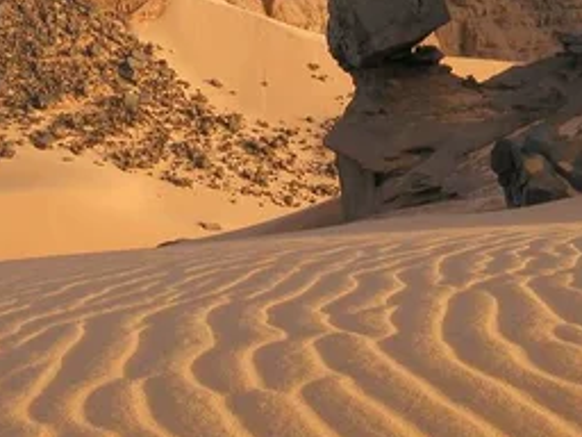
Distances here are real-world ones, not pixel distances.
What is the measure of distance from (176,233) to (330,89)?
34.5 feet

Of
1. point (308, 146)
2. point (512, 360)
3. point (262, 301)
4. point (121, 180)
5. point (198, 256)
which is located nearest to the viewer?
point (512, 360)

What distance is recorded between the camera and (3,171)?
2321 centimetres

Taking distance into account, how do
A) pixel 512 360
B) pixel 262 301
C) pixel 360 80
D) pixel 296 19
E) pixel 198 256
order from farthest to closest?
pixel 296 19, pixel 360 80, pixel 198 256, pixel 262 301, pixel 512 360

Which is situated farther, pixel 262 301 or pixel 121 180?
pixel 121 180

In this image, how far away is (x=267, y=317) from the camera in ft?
14.2

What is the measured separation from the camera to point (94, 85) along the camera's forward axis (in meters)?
26.9

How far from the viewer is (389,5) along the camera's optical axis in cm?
1441

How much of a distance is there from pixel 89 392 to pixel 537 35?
112ft

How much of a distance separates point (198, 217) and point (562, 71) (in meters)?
8.82

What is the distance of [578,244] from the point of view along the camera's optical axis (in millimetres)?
6142

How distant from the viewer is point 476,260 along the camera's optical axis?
18.5 ft

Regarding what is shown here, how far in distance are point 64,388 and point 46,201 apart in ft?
61.2

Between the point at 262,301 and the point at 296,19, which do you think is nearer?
the point at 262,301

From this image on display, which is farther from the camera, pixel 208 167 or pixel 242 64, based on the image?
pixel 242 64

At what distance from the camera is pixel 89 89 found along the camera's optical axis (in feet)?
87.8

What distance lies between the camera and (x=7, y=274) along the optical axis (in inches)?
287

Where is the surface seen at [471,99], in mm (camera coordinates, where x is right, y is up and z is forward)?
(2242, 1478, 15307)

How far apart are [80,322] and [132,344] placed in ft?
2.16

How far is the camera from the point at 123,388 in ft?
11.1

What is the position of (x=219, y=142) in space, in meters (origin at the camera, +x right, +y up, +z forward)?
(-1.52, 1.62, 26.47)

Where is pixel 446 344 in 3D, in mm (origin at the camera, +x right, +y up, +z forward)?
(449, -362, 3607)

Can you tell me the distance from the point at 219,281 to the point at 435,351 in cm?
224
